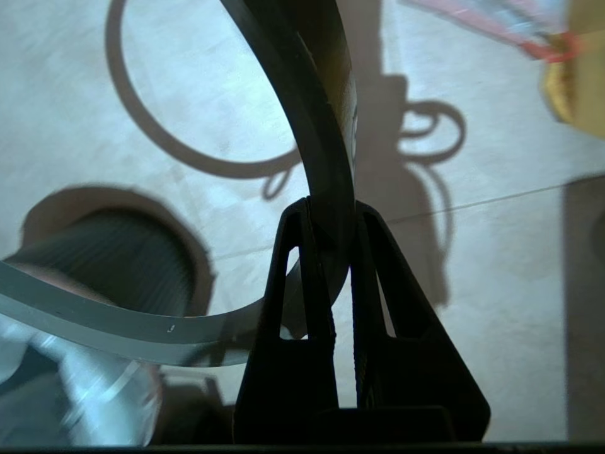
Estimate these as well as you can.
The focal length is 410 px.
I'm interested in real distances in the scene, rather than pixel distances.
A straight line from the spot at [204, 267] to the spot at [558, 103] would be 48.4 centimeters long.
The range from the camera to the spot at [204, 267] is 58.9 centimeters.
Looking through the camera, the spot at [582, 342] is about 60.7 centimeters away.
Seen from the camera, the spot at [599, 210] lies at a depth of 53.3 centimeters.
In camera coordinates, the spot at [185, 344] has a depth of 18.2 centimeters.
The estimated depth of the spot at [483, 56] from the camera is 47.2 centimeters.
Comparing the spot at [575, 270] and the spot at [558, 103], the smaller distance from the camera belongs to the spot at [558, 103].
